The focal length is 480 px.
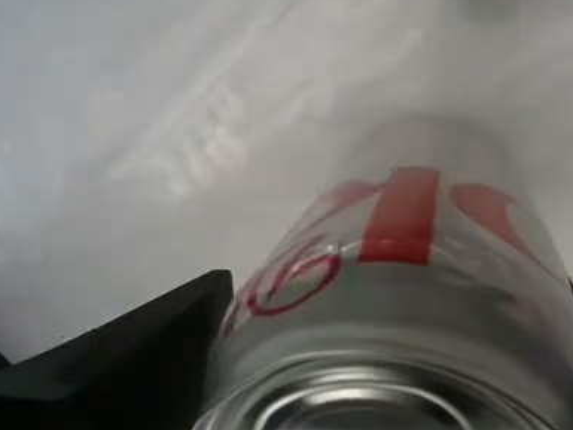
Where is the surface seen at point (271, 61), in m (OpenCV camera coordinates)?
(-0.005, -0.054, 0.171)

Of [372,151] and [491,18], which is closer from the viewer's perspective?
[491,18]

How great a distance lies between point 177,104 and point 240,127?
0.026m

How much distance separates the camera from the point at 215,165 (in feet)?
0.633

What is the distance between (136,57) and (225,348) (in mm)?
138

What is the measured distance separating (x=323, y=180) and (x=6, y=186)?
146 mm

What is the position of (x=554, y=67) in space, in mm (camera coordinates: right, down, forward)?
(85, -47, 141)

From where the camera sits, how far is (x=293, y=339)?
0.080m

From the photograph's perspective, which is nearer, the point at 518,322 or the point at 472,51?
the point at 518,322

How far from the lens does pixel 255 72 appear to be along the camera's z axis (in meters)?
0.174

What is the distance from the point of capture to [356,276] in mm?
86

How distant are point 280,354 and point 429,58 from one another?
4.54 inches

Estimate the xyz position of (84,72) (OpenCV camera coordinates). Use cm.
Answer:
(-7.7, -5.6, 19.7)

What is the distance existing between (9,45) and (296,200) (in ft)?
0.424

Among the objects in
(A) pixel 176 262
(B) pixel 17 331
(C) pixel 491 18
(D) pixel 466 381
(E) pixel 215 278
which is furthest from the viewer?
(B) pixel 17 331

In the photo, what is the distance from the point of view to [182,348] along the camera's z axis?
0.086 m

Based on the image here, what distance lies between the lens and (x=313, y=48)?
0.165 m

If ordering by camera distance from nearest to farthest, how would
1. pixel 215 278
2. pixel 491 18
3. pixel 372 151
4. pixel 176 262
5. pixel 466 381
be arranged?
pixel 466 381
pixel 215 278
pixel 491 18
pixel 372 151
pixel 176 262

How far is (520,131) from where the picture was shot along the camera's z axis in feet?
0.495

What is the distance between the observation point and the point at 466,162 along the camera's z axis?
6.28 inches

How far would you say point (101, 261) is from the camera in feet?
0.748

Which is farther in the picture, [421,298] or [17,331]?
[17,331]

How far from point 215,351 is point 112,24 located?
0.479 feet
